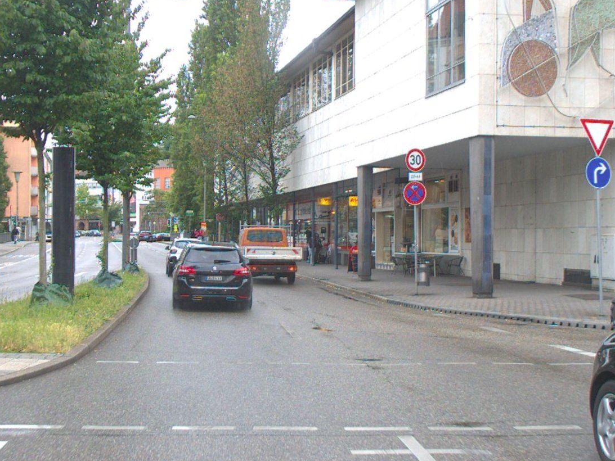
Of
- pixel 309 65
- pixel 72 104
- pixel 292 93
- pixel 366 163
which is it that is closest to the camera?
pixel 72 104

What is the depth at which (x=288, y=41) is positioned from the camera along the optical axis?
47269mm

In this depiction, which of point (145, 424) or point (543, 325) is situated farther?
point (543, 325)

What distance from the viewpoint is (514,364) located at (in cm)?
1171

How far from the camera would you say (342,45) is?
4021 cm

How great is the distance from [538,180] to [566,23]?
6183mm

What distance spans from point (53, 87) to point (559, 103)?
12.9 metres

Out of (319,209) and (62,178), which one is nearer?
(62,178)

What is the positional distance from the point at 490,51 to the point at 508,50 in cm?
48

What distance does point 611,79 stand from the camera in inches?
914

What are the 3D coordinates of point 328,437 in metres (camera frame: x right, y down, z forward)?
(0.16, 1.55, 7.16)

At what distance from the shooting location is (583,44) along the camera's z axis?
2247cm

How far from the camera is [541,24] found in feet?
74.7

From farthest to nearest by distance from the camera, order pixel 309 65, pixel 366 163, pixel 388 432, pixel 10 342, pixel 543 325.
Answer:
pixel 309 65, pixel 366 163, pixel 543 325, pixel 10 342, pixel 388 432

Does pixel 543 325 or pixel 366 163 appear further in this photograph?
pixel 366 163

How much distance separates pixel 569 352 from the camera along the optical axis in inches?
522

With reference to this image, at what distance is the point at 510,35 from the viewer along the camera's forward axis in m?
22.6

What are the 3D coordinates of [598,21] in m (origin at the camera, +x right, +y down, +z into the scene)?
(7.23, -4.96, 23.14)

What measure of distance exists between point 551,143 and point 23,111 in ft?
45.1

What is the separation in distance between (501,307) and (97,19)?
414 inches

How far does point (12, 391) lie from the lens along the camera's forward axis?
29.7 feet

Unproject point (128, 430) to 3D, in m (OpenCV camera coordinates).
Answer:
(-1.45, 1.54, 7.27)

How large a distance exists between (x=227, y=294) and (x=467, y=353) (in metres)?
7.16
